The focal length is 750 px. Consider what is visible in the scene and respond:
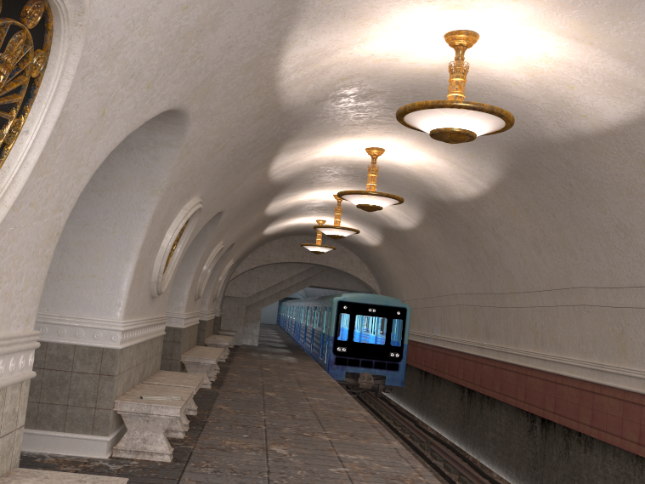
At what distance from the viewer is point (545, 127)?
813 centimetres

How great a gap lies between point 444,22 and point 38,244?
3.96m

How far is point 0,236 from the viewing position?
3.26 meters

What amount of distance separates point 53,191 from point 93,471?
323 cm

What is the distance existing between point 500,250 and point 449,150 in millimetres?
2762

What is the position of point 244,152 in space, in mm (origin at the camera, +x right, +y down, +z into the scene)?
(-911, -1038, 8736)

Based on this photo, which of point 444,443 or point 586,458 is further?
point 444,443

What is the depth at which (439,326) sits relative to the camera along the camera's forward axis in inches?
708

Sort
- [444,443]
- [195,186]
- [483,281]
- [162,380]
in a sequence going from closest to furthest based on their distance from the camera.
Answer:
[195,186] → [162,380] → [483,281] → [444,443]

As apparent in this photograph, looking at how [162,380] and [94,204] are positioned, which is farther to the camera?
[162,380]

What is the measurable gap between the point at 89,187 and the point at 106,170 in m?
0.26

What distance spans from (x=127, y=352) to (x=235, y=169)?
2.94m

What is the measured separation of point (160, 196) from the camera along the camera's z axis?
6627mm

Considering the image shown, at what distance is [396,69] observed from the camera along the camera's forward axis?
24.7ft

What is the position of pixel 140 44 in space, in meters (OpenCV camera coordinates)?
(-0.93, -1.01, 3.82)

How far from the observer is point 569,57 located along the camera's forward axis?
6523 millimetres

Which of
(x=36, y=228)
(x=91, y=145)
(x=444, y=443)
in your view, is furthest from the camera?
(x=444, y=443)

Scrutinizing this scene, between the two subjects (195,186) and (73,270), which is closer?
(73,270)

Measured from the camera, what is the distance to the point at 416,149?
11.0 meters

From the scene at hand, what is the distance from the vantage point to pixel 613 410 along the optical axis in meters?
9.19

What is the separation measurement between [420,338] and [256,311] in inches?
365

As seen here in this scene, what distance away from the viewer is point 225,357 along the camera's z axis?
19.9 meters

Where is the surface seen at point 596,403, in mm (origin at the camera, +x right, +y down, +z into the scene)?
(3451, 2038, 9646)
